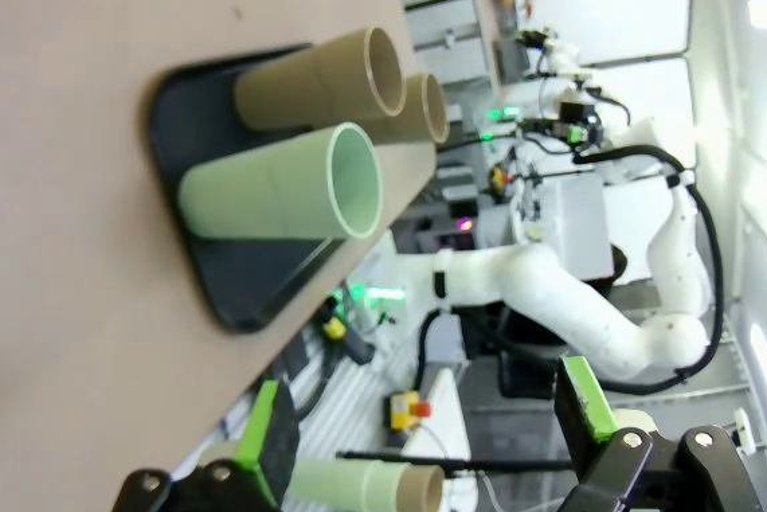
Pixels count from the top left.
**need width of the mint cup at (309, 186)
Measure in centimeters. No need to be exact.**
7 cm

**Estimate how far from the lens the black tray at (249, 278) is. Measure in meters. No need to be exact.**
0.47 m

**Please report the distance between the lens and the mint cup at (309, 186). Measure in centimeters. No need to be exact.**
33 cm

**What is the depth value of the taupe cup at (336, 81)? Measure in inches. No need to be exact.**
16 in

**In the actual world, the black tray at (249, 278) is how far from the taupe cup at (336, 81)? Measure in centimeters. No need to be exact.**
21 cm

